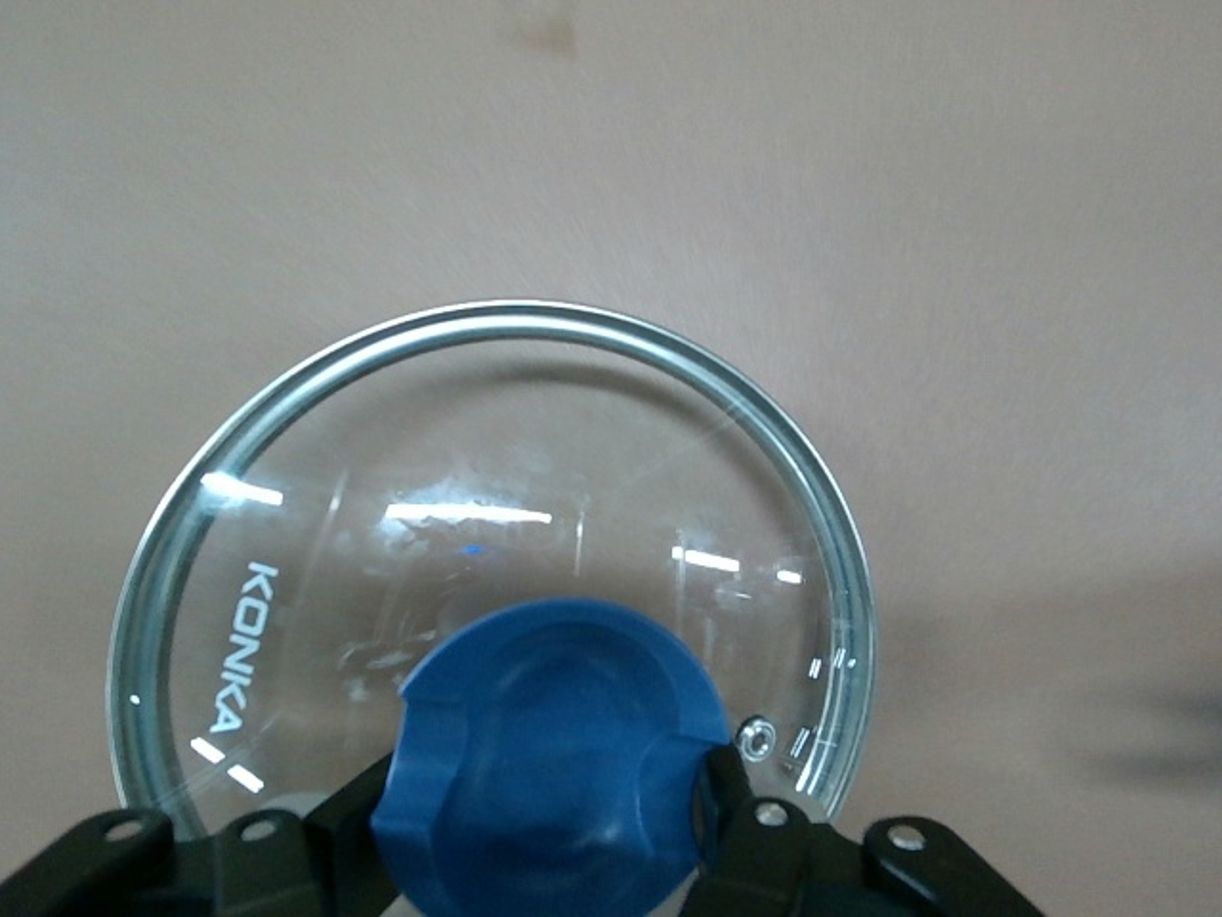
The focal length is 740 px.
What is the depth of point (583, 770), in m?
0.118
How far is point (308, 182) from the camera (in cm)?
20.0
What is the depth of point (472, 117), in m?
0.203
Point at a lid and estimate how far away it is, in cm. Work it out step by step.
Pixel: (464, 463)
Opposite edges: (128, 575), (861, 553)
Size in pixels = √((861 - 128)² + (575 - 553)²) = 733 px
Physical size ≈ 15.6 cm
Distance = focal length × physical size / size in pixels = 740 × 15.6 / 733 = 15.7 cm
